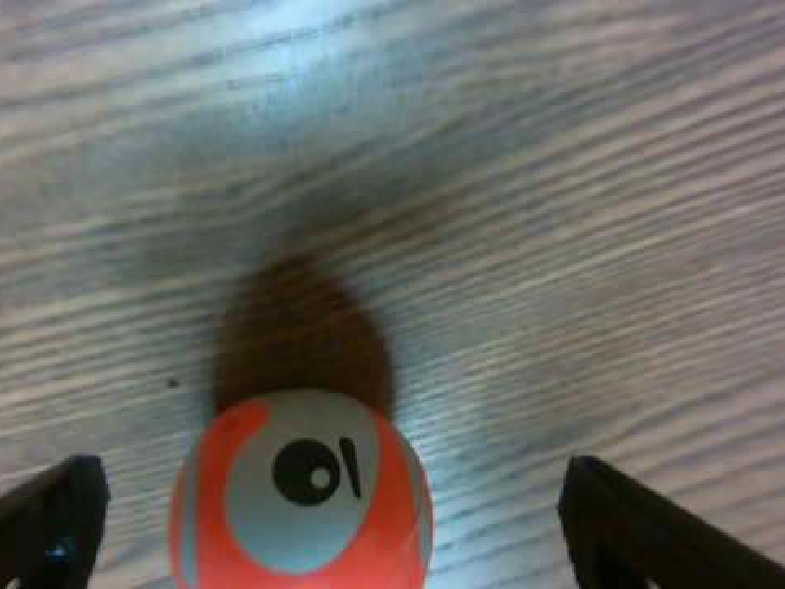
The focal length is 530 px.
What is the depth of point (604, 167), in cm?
13.0
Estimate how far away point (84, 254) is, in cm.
13.4
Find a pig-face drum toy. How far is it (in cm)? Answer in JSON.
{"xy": [303, 504], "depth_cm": 9.5}
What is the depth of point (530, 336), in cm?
14.2
